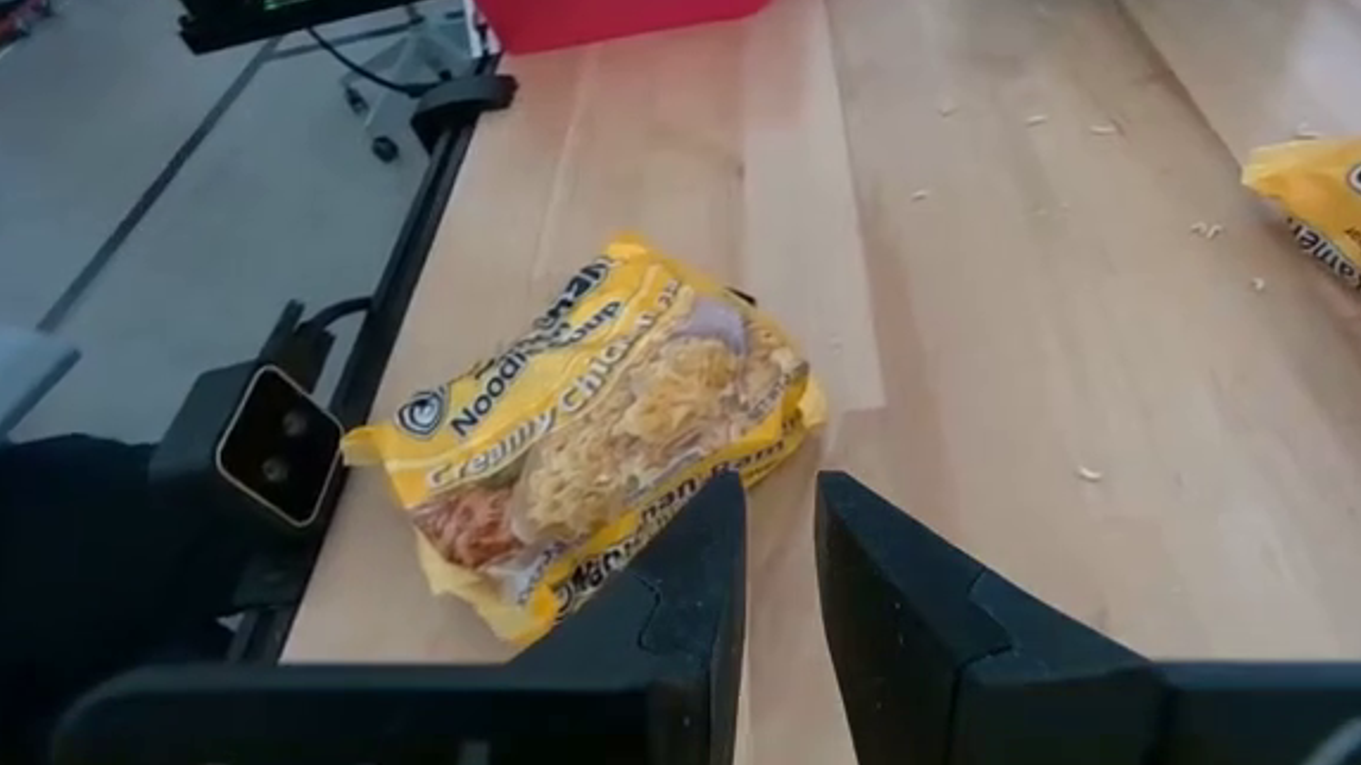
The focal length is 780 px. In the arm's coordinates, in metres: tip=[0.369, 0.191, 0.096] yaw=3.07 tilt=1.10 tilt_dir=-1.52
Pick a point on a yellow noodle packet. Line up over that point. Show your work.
Yellow noodle packet: pixel (547, 457)
Spot straight below the gripper: (862, 735)
Error right in the image ≈ -0.076 m
Error up in the image ≈ 0.067 m
Image right, in the arm's axes = (cos(yaw), sin(yaw)) = (cos(3.07), sin(3.07)) = (-0.997, 0.072)
Image up, in the arm's axes = (-sin(yaw), cos(yaw)) = (-0.072, -0.997)
Move = error right × image right + error up × image up = -0.076 × (-0.997, 0.072) + 0.067 × (-0.072, -0.997) = (0.071, -0.072) m
New position = tip + move = (0.369, 0.191) + (0.071, -0.072) = (0.440, 0.119) m
Distance to move = √(0.071² + (-0.072)²) = 0.101 m
Lined up before the move (within 0.02 m)? 0.101 ≥ 0.02, so no
